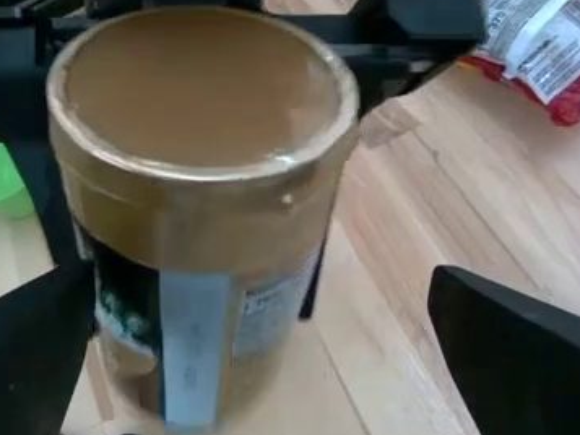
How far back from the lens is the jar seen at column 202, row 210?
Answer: Roughly 8.6 cm.
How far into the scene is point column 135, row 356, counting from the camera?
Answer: Roughly 12.3 cm.
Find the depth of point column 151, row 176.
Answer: Roughly 8.2 cm.
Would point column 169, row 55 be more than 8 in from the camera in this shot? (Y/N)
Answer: N.
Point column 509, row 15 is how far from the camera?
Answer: Roughly 35.0 cm.
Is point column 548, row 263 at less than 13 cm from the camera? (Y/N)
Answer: N.
